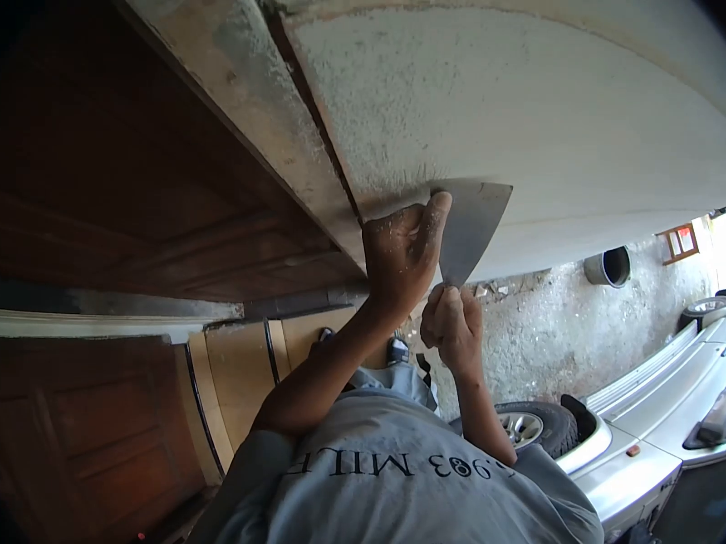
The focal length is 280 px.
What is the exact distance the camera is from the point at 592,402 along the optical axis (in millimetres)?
1000

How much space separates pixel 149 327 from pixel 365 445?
1059 mm

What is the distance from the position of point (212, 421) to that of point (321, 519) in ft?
4.338

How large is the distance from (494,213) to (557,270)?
1.806 m

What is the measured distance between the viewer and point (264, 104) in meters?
0.103

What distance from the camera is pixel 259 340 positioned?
1219mm

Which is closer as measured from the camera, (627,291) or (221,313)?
(221,313)

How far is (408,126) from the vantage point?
13.3 centimetres

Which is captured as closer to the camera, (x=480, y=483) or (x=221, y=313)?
(x=480, y=483)

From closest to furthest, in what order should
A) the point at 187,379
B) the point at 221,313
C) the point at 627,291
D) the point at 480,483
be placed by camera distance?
the point at 480,483, the point at 187,379, the point at 221,313, the point at 627,291

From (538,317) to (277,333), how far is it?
1564mm

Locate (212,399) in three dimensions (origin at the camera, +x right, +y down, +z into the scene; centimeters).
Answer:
(-78.1, 64.6, 117.5)

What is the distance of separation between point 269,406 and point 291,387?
0.047 meters

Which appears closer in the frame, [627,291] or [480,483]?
[480,483]

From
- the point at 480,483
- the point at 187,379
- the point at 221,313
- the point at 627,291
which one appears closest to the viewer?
the point at 480,483

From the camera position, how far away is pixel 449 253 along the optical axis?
24.6cm

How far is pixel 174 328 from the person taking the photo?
1.033 meters

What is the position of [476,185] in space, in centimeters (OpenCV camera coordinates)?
(9.0, -7.0, 20.5)

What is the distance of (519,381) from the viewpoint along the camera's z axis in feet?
4.801

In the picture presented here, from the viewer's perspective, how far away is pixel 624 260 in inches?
54.53

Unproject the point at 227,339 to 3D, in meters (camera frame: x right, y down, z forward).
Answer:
(-0.686, 0.335, 1.260)

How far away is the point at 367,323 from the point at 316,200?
4.79 inches

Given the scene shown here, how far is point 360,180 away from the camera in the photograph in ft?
0.618
